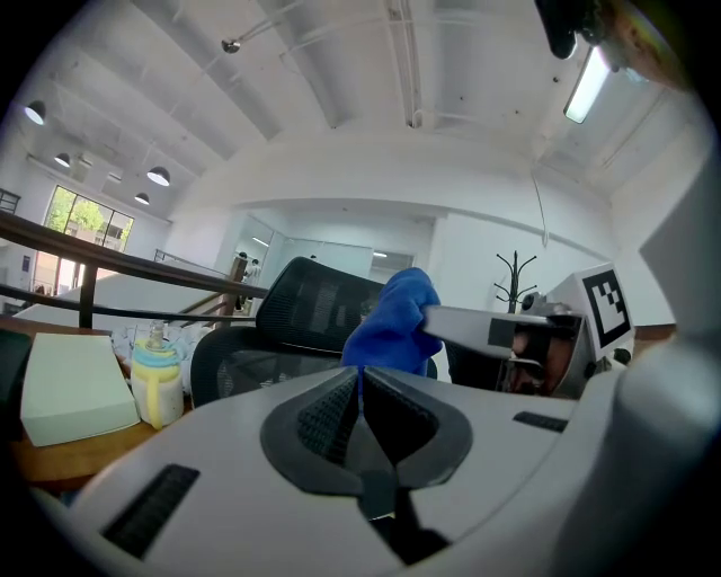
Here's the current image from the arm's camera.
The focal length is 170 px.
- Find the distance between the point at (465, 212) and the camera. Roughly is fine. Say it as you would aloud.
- one hundred forty-one centimetres
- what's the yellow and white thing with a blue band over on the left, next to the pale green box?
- a bottle with a handle
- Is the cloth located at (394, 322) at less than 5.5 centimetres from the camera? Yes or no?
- no
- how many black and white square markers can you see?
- just one
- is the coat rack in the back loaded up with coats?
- no, its hooks look empty.
